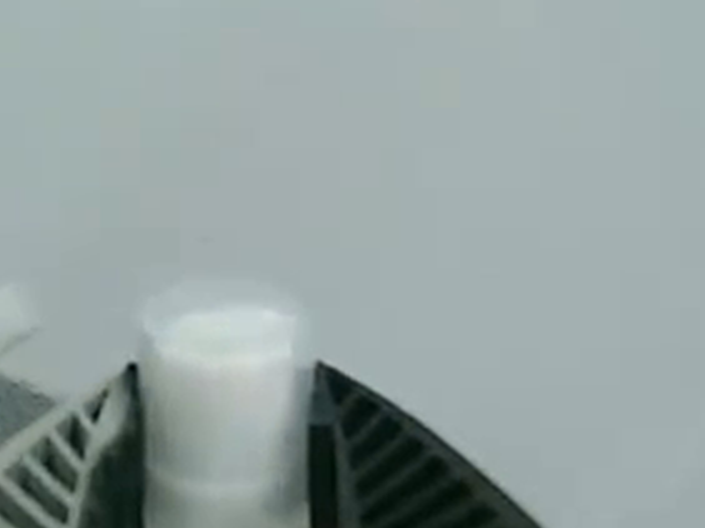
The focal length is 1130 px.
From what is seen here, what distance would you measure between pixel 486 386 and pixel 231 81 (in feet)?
0.927

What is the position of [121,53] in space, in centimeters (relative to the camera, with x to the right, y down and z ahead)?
(-10.9, -9.9, 52.6)

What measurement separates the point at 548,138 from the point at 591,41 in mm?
57

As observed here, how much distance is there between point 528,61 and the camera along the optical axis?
0.589 metres

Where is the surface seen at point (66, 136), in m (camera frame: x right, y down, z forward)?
(-0.139, -0.062, 0.544)

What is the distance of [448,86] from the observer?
582 millimetres

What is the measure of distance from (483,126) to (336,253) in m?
0.107

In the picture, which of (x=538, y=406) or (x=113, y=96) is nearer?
(x=113, y=96)

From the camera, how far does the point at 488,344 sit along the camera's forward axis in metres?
0.702

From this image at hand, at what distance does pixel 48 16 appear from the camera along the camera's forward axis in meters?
0.506

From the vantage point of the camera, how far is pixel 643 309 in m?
0.721

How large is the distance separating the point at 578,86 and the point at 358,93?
0.401 ft

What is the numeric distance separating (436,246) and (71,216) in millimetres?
205

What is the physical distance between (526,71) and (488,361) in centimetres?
20.1

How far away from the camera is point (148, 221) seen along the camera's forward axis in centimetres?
58.7

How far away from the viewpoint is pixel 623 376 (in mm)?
756

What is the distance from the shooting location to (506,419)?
2.456 ft

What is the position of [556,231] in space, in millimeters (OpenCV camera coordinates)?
(118, -19, 659)

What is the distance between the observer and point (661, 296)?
71.7 cm
